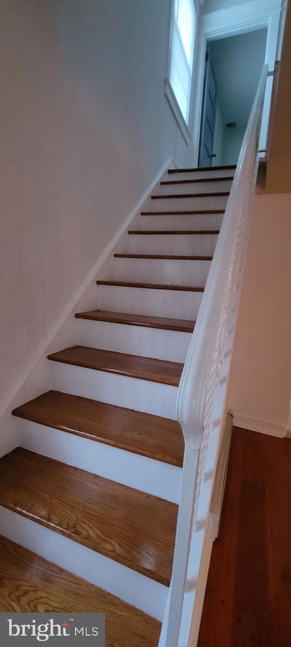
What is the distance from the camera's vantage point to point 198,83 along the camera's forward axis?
347 centimetres

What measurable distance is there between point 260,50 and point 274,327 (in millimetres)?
4223

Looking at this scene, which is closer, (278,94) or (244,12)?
(278,94)

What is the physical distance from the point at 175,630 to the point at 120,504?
1.17 ft

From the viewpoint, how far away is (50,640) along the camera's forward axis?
2.49 ft

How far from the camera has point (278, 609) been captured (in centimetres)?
105

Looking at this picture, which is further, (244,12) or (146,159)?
(244,12)

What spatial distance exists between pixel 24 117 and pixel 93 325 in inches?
37.1

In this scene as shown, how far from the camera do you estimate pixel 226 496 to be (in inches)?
62.7

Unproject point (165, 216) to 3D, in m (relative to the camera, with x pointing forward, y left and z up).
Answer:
(2.14, -0.15, 0.81)

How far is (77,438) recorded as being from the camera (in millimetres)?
1085

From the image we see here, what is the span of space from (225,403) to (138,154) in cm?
196

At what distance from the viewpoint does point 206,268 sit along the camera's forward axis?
5.37 ft

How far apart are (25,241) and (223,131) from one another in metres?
6.14

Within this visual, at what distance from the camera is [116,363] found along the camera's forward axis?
4.25ft

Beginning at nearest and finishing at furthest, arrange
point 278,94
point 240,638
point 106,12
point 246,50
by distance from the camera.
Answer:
point 240,638 < point 278,94 < point 106,12 < point 246,50

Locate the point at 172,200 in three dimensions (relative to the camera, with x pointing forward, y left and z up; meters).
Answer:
(2.31, -0.22, 1.01)

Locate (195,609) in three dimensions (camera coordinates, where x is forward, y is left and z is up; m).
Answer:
(0.83, -0.15, -0.84)

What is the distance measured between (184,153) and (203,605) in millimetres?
3820

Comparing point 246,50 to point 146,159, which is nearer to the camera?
point 146,159

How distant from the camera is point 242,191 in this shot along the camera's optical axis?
3.14ft

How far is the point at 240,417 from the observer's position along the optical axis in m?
2.48

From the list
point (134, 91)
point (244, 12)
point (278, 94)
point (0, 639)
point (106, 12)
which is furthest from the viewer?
point (244, 12)
